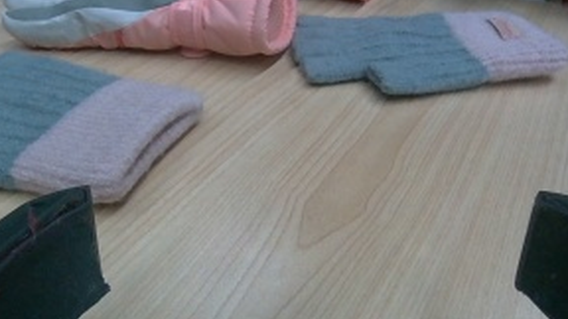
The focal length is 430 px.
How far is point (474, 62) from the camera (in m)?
0.245
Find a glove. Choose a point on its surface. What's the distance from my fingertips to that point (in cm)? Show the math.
Where the fingertips would meet: pixel (304, 217), depth ≈ 11.4 cm
Glove: pixel (426, 54), depth ≈ 25.4 cm
Ahead = object depth - fingertip depth = 25.4 - 11.4 = 14.0 cm
Right of the fingertips ≈ 8.5 cm
Down from the fingertips ≈ -8.8 cm
Distance = sqrt(ahead^2 + right^2 + down^2) = sqrt(14.0^2 + 8.5^2 + (-8.8)^2) = 18.6 cm
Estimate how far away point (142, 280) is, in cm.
14.9
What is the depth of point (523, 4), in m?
0.350
